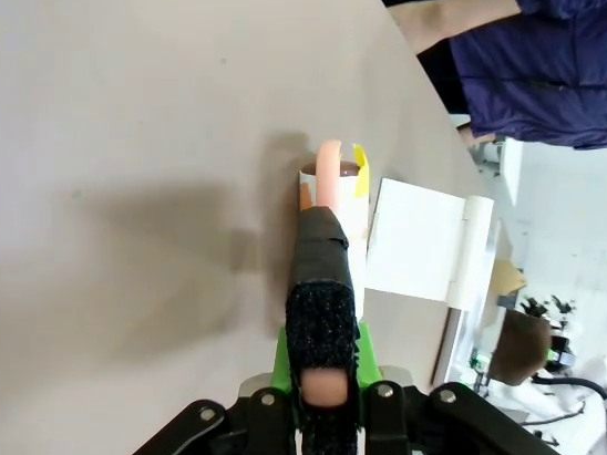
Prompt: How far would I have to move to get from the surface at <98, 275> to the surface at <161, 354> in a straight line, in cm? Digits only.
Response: 5.6

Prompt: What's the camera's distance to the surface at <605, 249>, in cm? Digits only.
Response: 311.8

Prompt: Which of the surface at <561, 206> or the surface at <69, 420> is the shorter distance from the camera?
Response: surface at <69, 420>

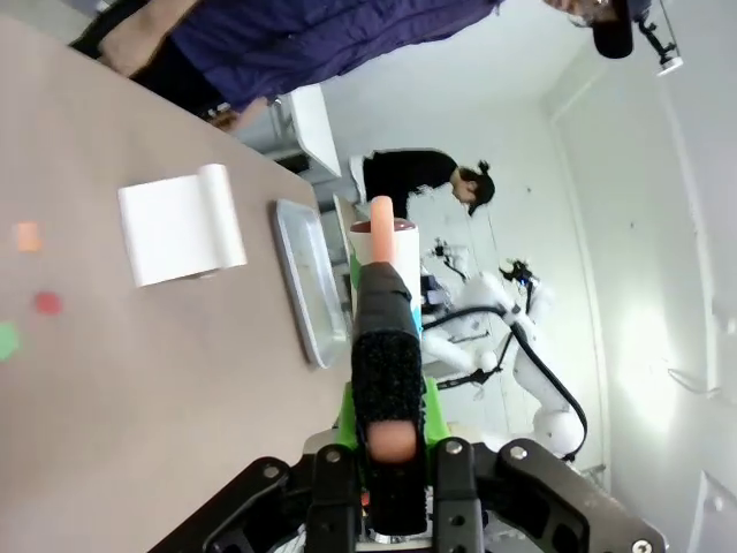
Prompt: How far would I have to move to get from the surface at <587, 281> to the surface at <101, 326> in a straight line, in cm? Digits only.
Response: 406.4

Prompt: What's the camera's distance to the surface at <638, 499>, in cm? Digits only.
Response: 287.2

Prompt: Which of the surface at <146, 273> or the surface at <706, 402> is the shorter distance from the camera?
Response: surface at <146, 273>

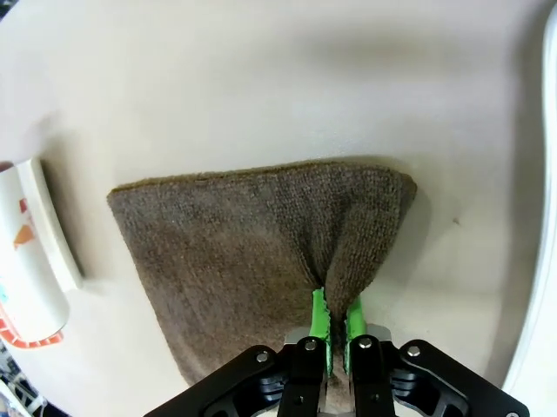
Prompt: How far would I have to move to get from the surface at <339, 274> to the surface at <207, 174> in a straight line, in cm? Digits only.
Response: 7.8

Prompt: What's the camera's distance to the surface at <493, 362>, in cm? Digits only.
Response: 14.1

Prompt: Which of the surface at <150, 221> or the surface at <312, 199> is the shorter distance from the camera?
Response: surface at <312, 199>

